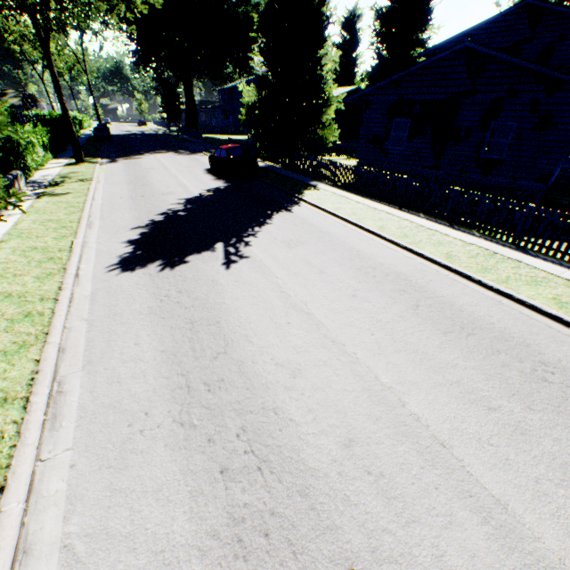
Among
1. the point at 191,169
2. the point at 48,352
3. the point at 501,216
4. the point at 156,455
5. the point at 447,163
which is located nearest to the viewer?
the point at 156,455

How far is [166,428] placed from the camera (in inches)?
142

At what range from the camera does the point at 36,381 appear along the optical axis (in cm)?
405

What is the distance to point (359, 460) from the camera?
3324 mm

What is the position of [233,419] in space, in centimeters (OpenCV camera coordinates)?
(-67, 177, 373)

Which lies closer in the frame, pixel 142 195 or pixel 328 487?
pixel 328 487

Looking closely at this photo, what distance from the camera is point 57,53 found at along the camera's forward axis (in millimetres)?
55062

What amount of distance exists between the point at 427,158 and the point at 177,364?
1752cm

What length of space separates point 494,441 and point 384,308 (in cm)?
290

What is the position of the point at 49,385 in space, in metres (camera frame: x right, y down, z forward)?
(-3.36, 1.43, 4.07)

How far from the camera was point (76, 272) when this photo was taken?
6965 millimetres

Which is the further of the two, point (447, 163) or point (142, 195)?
point (447, 163)

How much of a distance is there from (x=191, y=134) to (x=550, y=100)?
4687 centimetres

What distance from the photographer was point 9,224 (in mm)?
9477

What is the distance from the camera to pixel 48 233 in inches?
349

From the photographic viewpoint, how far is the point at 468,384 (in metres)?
4.34

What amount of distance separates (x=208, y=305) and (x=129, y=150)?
30545 millimetres

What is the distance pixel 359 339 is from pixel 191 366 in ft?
9.56

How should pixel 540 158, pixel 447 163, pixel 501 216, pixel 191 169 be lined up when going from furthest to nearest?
pixel 191 169 → pixel 447 163 → pixel 540 158 → pixel 501 216

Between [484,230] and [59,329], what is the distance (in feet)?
40.5

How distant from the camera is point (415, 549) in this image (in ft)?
8.70

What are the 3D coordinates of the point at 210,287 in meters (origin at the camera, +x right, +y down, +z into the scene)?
(-1.72, 0.05, 6.57)

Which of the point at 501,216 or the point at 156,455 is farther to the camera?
the point at 501,216
